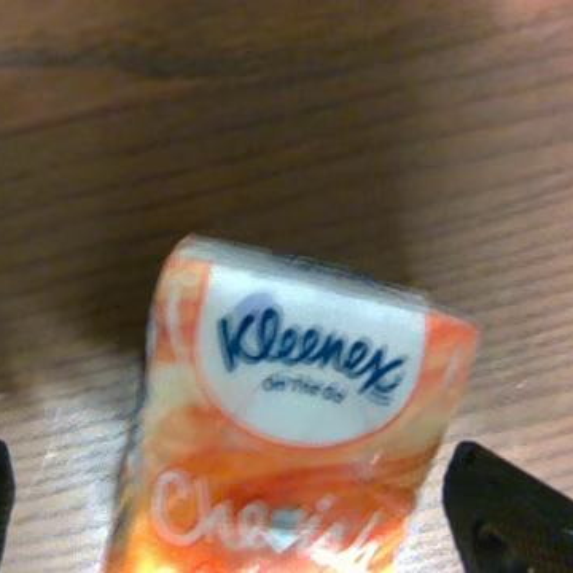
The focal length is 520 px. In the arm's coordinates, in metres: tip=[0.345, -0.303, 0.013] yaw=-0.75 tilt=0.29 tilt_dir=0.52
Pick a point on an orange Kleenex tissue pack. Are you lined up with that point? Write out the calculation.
Orange Kleenex tissue pack: at (307, 360)
Where the gripper would land: (220, 470)
Error right in the image ~ 0.012 m
Error up in the image ~ 0.025 m
Image right, in the arm's axes = (cos(yaw), sin(yaw)) = (cos(-0.75), sin(-0.75)) = (0.732, -0.682)
Image up, in the arm's axes = (-sin(yaw), cos(yaw)) = (0.682, 0.732)
Move = error right * image right + error up * image up = 0.012 * (0.732, -0.682) + 0.025 * (0.682, 0.732) = (0.026, 0.010) m
Goal = tip + move = (0.345, -0.303) + (0.026, 0.010) = (0.371, -0.293) m
Length of the move = sqrt(0.026**2 + 0.010**2) = 0.028 m
Lined up (within 0.02 m)? 0.028 >= 0.02, so no
